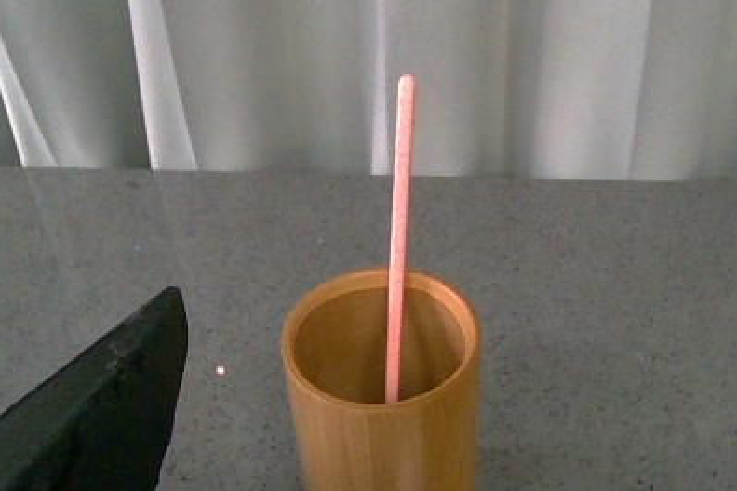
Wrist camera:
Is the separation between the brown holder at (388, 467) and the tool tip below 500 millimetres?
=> yep
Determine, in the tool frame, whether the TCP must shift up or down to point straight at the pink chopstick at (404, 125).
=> down
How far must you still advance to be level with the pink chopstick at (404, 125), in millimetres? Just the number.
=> 213
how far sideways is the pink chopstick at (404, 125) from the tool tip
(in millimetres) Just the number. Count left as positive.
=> 13
